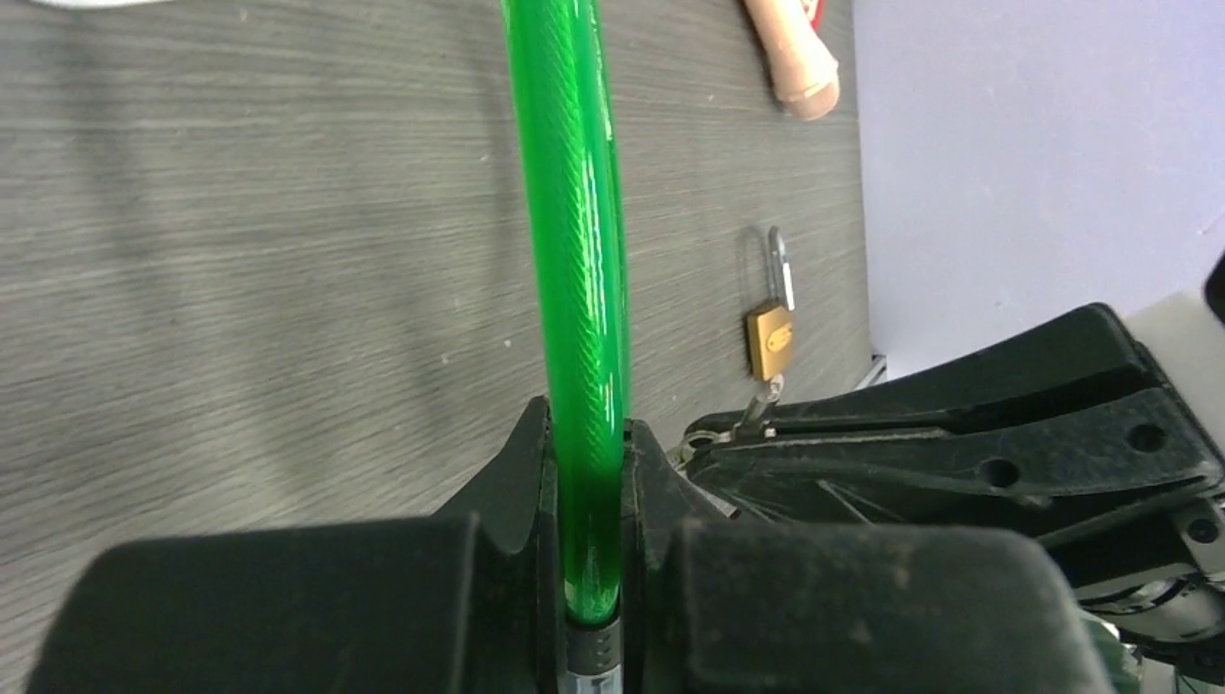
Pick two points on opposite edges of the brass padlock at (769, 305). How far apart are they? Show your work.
True span: about 11.3 cm
Edge pixels: (769, 232), (769, 379)
Apparent span = 379 - 232 = 147 px
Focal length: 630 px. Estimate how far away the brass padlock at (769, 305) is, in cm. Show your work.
Depth = focal length * true span / apparent span = 630 * 11.3 / 147 = 48.4 cm
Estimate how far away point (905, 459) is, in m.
0.17
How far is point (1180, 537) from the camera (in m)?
0.16
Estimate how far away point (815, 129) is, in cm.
59.3
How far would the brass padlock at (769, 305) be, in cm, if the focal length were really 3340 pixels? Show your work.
Depth = focal length * true span / apparent span = 3340 * 11.3 / 147 = 256.7 cm
